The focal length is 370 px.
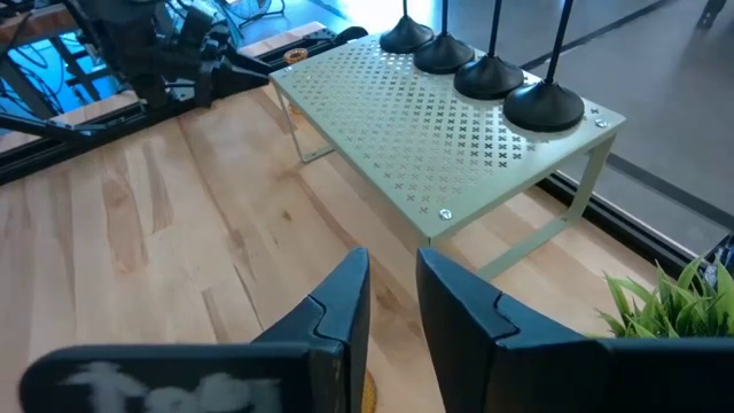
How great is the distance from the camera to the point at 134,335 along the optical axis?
39.1 cm

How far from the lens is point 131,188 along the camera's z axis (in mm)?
561

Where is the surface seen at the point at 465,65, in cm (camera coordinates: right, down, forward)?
(10.7, -14.6, 38.7)

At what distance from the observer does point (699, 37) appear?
7.079ft

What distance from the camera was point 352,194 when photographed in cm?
49.2

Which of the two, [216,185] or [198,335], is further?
[216,185]

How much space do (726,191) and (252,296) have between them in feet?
6.054

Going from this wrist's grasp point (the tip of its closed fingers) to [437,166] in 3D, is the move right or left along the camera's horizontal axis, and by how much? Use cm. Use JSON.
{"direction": "right", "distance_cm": 5.1}

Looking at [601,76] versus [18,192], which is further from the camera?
[601,76]

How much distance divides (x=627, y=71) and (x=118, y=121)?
2421mm

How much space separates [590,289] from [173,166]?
58.1 cm

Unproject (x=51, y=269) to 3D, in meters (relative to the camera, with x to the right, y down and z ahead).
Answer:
(-0.396, 0.080, 0.471)

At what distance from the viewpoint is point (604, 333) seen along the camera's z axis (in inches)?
13.07

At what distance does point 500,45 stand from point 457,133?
245.3 centimetres

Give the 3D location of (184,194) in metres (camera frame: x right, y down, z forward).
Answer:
(-0.256, -0.017, 0.535)

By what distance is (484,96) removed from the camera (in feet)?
1.188

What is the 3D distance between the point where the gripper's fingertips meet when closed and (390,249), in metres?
0.318

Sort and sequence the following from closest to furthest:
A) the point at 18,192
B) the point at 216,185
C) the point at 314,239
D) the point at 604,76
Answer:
the point at 314,239, the point at 216,185, the point at 18,192, the point at 604,76

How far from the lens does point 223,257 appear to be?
448 millimetres

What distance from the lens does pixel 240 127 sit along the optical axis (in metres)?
0.635

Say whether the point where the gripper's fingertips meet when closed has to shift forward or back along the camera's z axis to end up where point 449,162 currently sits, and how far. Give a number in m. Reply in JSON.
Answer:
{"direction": "forward", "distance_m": 0.200}

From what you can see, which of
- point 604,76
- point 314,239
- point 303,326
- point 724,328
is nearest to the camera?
point 303,326

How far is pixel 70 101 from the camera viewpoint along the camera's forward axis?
1.945 m

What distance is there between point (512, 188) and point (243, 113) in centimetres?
52.6

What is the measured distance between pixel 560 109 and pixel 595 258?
169 mm

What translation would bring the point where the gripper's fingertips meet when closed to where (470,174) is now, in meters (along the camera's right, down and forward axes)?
(0.076, -0.043, 0.186)
